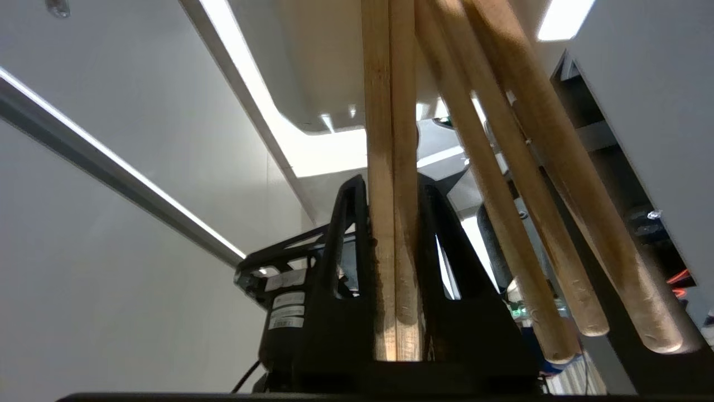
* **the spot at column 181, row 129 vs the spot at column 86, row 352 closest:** spot at column 86, row 352
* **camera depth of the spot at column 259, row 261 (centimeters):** 39.7
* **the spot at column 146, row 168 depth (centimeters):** 43.9
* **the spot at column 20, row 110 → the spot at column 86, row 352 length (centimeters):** 21.0
